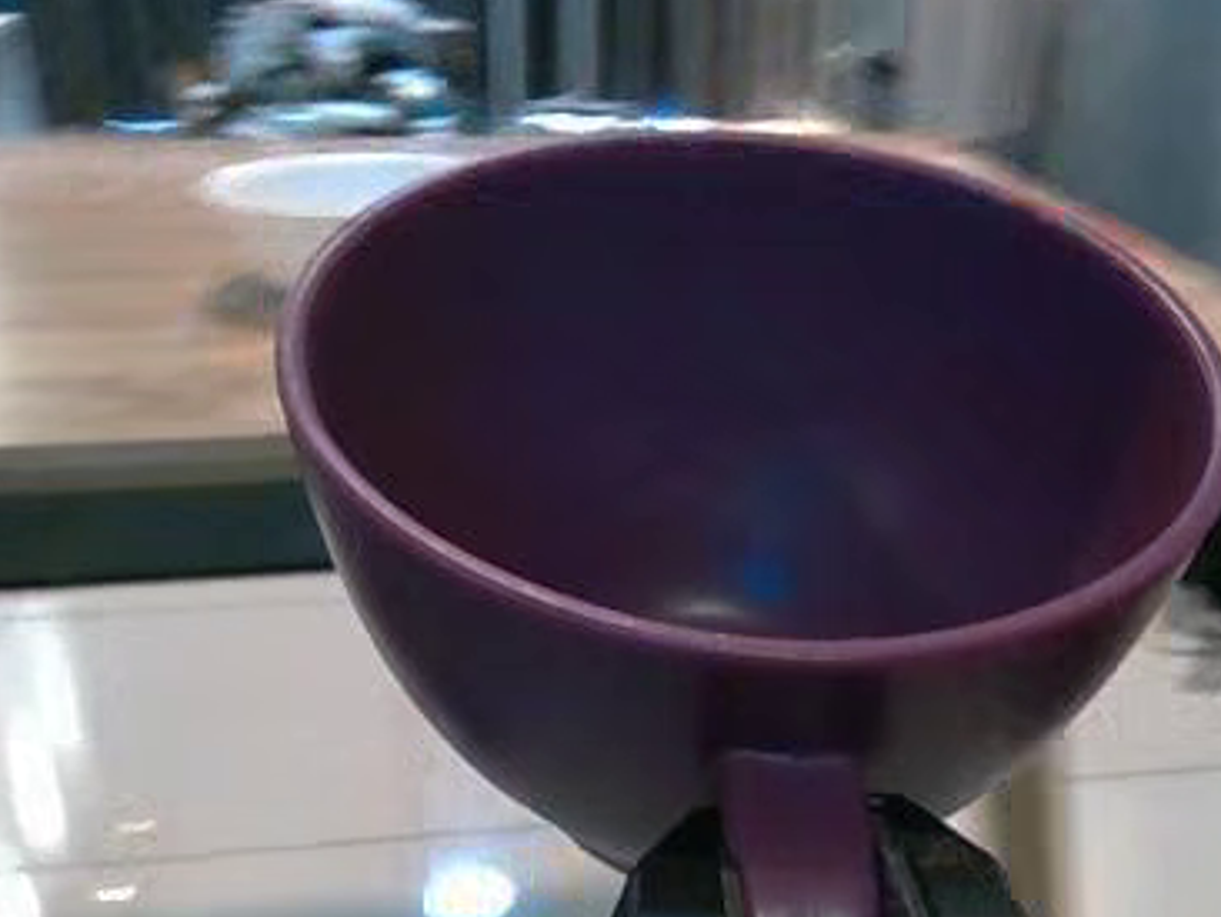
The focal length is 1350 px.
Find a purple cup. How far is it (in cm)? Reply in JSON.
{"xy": [758, 478], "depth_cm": 17.6}
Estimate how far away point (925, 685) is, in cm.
10.0
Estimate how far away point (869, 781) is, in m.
0.103
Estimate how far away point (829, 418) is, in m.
0.168
